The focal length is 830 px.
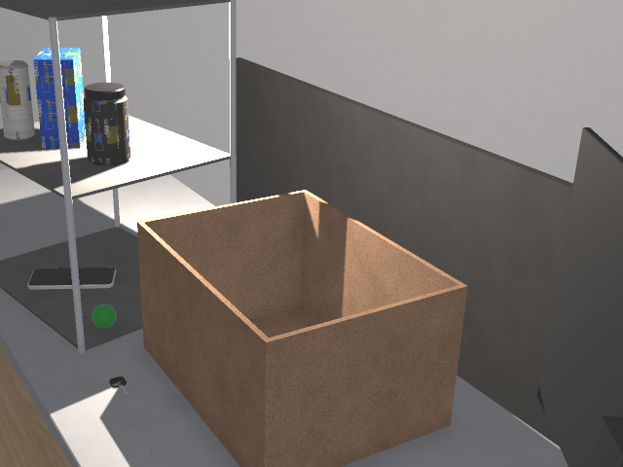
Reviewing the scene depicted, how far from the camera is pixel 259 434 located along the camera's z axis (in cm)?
100.5

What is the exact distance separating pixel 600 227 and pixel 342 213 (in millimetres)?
534

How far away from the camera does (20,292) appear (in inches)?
58.21

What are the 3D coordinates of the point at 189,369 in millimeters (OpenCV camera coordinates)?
(-173, 193, 1173)

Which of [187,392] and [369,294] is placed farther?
[369,294]

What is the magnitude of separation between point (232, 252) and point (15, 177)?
0.930 meters

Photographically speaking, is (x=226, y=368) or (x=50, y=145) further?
(x=50, y=145)

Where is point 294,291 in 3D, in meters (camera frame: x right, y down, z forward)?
(-0.030, 0.101, 1.456)

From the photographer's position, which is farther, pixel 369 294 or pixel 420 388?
pixel 369 294

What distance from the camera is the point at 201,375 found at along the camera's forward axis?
3.722 feet

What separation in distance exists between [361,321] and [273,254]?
0.416m

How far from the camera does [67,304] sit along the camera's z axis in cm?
144.6

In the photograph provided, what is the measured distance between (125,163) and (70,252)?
0.631 feet

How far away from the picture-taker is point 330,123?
6.639ft

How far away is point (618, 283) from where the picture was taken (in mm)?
776

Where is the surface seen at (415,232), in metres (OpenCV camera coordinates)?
(0.227, -0.003, 1.833)

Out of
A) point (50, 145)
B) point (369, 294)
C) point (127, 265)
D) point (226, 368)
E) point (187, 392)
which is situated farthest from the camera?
point (127, 265)

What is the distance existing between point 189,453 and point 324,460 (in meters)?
0.181

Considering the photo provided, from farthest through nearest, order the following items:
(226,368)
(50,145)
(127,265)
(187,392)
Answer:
1. (127,265)
2. (50,145)
3. (187,392)
4. (226,368)

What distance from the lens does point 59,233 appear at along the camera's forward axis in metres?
1.733

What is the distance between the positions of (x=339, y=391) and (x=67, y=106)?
27.66 inches

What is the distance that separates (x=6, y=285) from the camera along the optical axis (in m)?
1.500

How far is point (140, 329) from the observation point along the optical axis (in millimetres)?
1386
